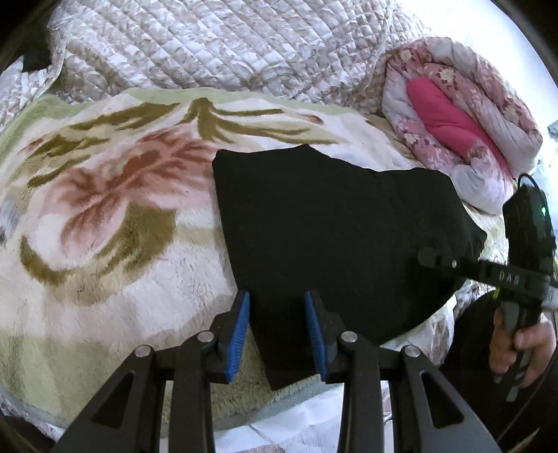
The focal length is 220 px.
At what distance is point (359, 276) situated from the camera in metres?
0.139

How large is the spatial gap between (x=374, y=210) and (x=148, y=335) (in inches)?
7.79

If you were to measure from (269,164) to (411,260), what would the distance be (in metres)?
0.149

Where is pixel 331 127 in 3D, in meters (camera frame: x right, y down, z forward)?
(0.092, -0.183, 0.311)

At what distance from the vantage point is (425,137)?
1.131ft

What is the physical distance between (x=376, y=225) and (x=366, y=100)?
44.5 cm

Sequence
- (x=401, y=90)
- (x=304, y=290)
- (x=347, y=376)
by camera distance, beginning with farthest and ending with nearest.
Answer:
(x=401, y=90)
(x=304, y=290)
(x=347, y=376)

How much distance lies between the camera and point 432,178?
23.2 centimetres

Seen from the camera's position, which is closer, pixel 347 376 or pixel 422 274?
pixel 347 376

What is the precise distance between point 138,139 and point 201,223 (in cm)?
15.1

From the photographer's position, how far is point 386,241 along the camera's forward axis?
163mm

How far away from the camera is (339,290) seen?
131mm

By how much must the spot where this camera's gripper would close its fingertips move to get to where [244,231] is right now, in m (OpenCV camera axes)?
(-0.020, -0.040, 0.009)

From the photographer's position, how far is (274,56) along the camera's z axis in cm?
29.1

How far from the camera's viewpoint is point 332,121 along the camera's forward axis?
33.3cm

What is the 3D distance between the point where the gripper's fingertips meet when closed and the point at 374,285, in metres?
0.070

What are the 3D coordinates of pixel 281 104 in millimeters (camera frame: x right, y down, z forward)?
(11, -235, 320)

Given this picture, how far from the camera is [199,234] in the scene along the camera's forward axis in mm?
135

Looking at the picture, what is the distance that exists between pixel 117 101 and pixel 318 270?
1.064 ft

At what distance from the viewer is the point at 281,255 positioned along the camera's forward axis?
5.30 inches

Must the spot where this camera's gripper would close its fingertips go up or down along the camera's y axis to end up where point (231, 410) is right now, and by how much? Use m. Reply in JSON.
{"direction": "down", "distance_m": 0.053}

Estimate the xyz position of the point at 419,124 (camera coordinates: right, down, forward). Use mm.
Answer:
(334, -268, 364)

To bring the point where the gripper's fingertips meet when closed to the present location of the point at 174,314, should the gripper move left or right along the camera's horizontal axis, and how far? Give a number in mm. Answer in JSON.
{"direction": "left", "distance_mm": 54}

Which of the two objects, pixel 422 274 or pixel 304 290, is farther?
pixel 422 274

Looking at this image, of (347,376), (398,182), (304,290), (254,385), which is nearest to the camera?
(347,376)

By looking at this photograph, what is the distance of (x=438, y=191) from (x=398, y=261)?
152mm

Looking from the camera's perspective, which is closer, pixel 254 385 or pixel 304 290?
pixel 254 385
